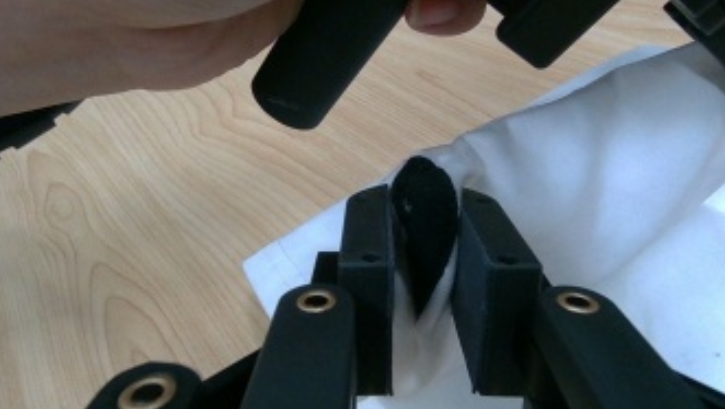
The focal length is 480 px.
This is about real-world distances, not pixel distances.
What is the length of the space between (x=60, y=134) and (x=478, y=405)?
354 millimetres

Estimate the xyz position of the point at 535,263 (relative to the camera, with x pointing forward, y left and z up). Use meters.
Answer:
(0.090, -0.033, -0.011)

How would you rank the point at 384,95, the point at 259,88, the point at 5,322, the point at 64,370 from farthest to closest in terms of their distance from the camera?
the point at 384,95, the point at 5,322, the point at 64,370, the point at 259,88

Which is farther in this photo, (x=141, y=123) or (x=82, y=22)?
(x=141, y=123)

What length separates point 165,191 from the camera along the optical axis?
0.287 metres

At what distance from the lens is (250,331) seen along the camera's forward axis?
209 millimetres

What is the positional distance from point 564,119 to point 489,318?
76mm

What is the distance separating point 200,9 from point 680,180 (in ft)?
0.449

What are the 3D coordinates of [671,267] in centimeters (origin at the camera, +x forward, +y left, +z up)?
(18.2, -12.0, -2.5)

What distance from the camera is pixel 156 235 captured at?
263 millimetres

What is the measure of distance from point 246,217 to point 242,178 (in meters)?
0.033

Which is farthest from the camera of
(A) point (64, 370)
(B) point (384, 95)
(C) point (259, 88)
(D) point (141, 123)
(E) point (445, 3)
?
(D) point (141, 123)

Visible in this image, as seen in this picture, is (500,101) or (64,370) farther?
(500,101)

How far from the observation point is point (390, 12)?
0.312ft

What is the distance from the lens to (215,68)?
8.3 cm

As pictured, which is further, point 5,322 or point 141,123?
point 141,123

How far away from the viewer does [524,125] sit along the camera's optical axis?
138 millimetres

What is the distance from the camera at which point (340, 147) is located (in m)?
0.278

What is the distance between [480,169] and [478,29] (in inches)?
9.39

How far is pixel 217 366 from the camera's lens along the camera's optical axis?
20.0cm

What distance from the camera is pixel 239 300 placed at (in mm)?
221

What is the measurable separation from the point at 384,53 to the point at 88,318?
24.5 centimetres

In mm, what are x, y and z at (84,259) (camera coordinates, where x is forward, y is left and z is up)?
(263, 152, -30)
